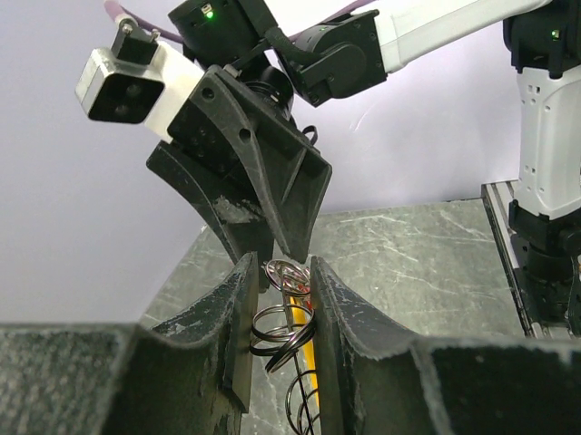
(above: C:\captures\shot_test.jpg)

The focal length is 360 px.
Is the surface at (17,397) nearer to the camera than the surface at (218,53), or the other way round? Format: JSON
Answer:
{"result": "surface at (17,397)"}
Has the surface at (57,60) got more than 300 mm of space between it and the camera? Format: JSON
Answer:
{"result": true}
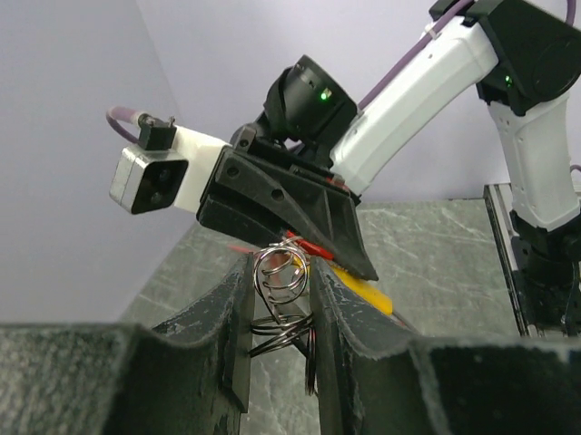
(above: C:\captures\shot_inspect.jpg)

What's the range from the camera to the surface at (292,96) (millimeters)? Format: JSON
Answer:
{"result_mm": 301}
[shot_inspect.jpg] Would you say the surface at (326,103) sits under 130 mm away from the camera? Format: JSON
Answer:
{"result": false}
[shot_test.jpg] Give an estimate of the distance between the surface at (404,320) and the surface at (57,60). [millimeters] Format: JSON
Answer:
{"result_mm": 757}
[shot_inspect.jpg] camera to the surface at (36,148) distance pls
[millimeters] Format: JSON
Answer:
{"result_mm": 574}
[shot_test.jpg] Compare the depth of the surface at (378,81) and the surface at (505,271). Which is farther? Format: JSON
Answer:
{"result": "surface at (505,271)"}
